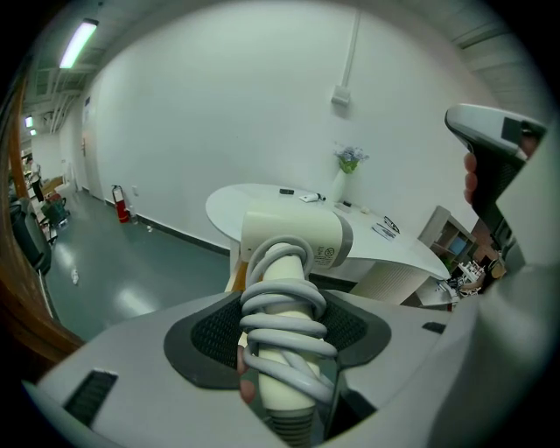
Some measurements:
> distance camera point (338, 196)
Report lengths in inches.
28.4 in.
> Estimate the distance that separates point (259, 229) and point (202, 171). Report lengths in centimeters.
93.5 cm.
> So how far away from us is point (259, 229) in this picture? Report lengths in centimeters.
12.3 cm.
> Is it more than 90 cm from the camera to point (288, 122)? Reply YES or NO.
NO.
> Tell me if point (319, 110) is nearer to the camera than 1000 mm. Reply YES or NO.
YES.
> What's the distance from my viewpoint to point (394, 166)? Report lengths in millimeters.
626 mm.
